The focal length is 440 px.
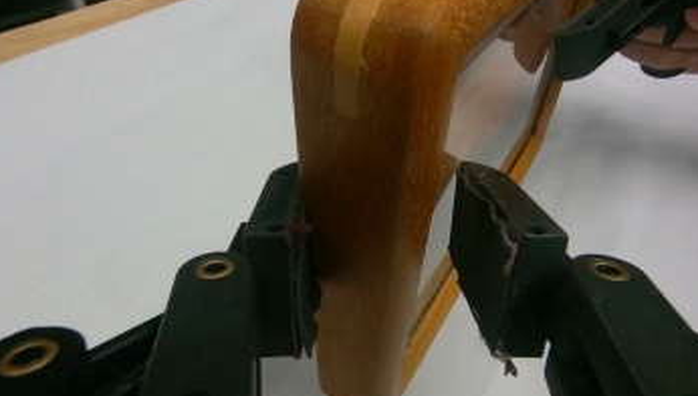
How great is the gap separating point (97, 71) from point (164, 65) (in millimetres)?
45

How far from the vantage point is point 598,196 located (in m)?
0.258

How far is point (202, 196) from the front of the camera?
227mm

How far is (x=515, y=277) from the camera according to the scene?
70 millimetres

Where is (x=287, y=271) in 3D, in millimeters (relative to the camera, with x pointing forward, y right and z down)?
(75, -11, 13)

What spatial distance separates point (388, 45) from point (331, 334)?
6.5 cm

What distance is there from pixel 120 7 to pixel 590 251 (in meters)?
0.420

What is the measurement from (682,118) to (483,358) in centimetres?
28.6

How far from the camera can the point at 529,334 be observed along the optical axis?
0.243ft

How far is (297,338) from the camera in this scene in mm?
79

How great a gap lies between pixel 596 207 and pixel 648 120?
131 mm

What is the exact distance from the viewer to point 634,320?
0.188 ft

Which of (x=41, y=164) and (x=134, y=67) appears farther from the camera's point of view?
(x=134, y=67)

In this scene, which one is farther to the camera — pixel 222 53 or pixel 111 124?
pixel 222 53

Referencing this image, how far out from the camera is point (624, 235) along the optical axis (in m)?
0.237

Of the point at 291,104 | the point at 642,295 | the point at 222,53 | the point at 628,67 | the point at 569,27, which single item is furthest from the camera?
the point at 628,67

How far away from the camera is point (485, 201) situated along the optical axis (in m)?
0.081

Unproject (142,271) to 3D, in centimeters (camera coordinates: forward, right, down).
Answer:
(19.1, -9.1, 3.2)

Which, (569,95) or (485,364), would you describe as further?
(569,95)

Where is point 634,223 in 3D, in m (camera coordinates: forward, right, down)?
(0.245, 0.159, 0.014)

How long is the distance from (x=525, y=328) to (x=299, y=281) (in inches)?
1.53

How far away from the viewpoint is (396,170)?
7.1 cm

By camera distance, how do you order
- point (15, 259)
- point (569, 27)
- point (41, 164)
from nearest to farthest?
point (569, 27) < point (15, 259) < point (41, 164)
